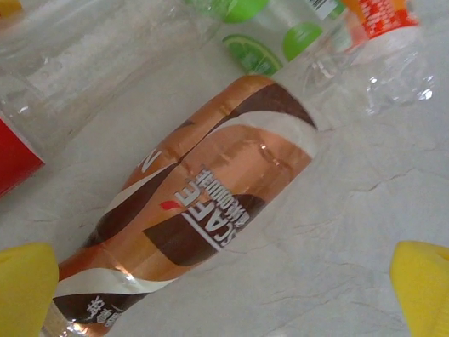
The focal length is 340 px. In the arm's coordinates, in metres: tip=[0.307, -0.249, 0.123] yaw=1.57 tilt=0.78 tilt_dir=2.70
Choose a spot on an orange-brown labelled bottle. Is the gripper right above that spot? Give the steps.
Orange-brown labelled bottle: pixel (224, 164)
Spot straight below the gripper: (176, 246)
Gap right in the picture ~ 0.017 m
Gap up in the picture ~ 0.033 m
Picture right, in the arm's axes = (cos(yaw), sin(yaw)) = (cos(1.57), sin(1.57)) = (0.001, 1.000)
Picture up, in the arm's axes = (-sin(yaw), cos(yaw)) = (-1.000, 0.001)
Move = gap right * picture right + gap up * picture up = 0.017 * (0.001, 1.000) + 0.033 * (-1.000, 0.001) = (-0.033, 0.017) m
Target = tip + move = (0.307, -0.249) + (-0.033, 0.017) = (0.274, -0.232) m
Distance to move = sqrt((-0.033)**2 + 0.017**2) = 0.037 m
Lined up (within 0.02 m)? 0.037 >= 0.02, so no
